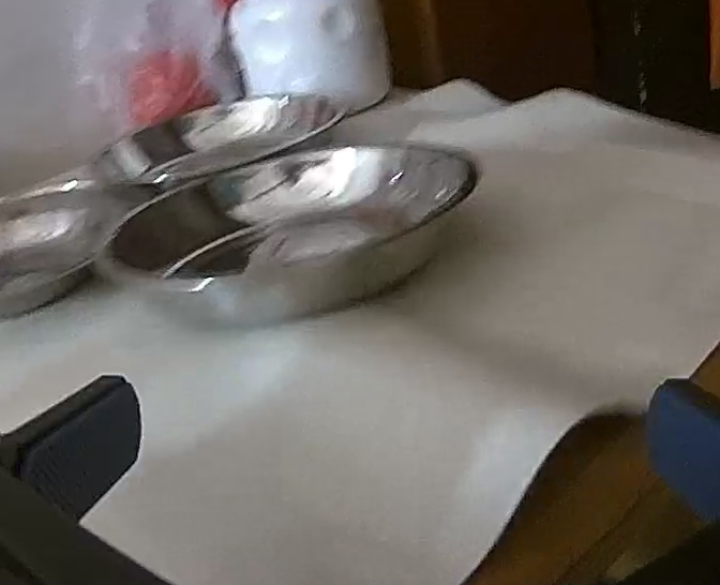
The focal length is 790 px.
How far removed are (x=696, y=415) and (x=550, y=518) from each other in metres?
0.084

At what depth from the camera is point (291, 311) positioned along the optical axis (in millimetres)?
285

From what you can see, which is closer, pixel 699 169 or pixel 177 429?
pixel 177 429

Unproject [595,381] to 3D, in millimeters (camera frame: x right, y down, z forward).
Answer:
(64, 25, 211)

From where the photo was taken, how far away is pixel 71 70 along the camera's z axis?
56.1 centimetres

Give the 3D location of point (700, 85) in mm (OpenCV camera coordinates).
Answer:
(352, -208, 749)

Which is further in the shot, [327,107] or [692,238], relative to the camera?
[327,107]

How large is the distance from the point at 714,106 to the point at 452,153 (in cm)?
55.9

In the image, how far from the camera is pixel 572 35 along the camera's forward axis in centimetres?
68.4

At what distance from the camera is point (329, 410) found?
22.8 cm

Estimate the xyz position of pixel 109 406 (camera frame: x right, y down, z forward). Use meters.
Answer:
(-0.038, 0.018, 0.116)

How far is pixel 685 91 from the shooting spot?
0.747 metres

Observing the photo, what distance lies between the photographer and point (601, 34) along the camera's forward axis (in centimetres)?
70.3

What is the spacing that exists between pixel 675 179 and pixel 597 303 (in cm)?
11.6

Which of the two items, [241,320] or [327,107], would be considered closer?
[241,320]

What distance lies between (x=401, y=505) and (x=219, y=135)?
0.368 metres

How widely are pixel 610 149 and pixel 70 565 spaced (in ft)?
1.208

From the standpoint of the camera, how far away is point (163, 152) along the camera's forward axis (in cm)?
49.5

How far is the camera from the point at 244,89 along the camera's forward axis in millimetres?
570

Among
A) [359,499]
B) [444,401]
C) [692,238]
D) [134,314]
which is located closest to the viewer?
[359,499]

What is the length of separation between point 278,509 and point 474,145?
0.290 meters

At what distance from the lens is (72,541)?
70 mm

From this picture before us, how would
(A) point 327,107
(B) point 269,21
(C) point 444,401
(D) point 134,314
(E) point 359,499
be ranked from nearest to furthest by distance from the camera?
(E) point 359,499 → (C) point 444,401 → (D) point 134,314 → (A) point 327,107 → (B) point 269,21
